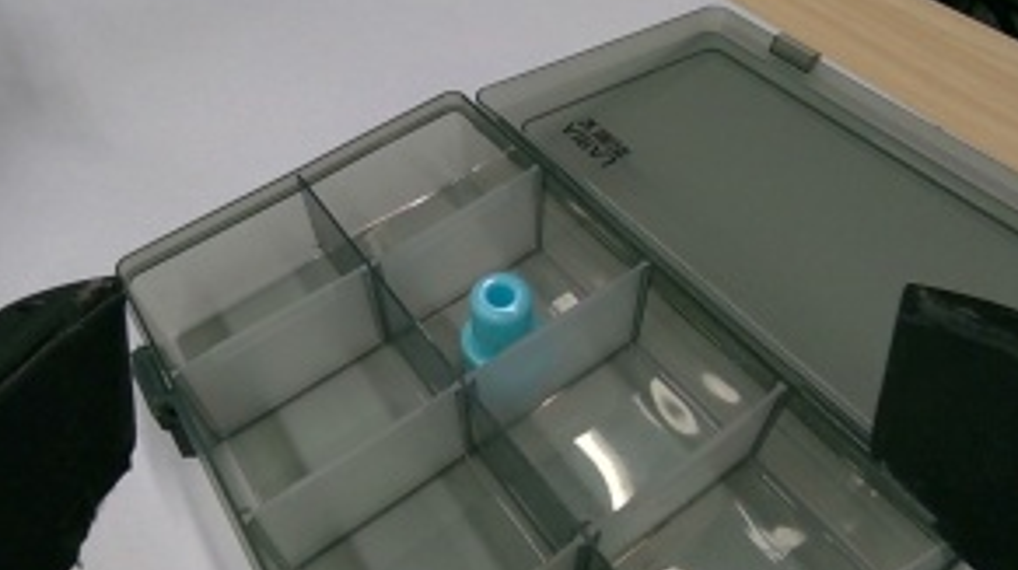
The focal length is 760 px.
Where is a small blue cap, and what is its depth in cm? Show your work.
Position in the image: (502, 316)
Edges: (467, 319), (533, 319)
Apparent size = 533 - 467 = 66 px
Actual size ≈ 1.9 cm
Depth = focal length * actual size / apparent size = 760 * 1.9 / 66 = 21.9 cm
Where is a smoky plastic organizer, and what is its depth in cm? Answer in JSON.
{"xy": [386, 456], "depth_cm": 19.6}
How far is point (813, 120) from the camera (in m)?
0.290
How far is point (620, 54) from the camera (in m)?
0.306
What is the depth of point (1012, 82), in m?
0.324
